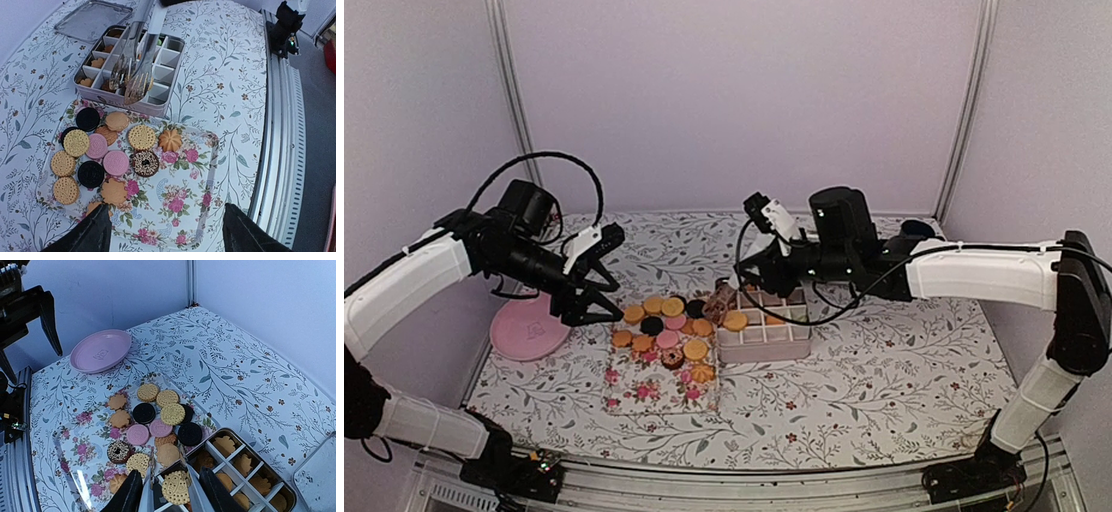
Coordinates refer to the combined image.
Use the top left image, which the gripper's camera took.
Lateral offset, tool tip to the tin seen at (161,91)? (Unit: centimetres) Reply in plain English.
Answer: Measured left/right from the fingertips, the tin seen at (161,91) sits 1.1cm to the left.
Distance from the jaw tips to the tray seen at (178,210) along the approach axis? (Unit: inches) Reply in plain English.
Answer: Measured along the approach axis, the fingertips are short of the tray seen at (178,210) by 4.8in.
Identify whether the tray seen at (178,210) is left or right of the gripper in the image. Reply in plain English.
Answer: With respect to the fingers, the tray seen at (178,210) is located on the right.
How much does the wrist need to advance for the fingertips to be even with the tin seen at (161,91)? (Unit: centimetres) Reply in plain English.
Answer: Only counting the approach direction, the tin seen at (161,91) is forward of the fingertip plane by 24.8cm.
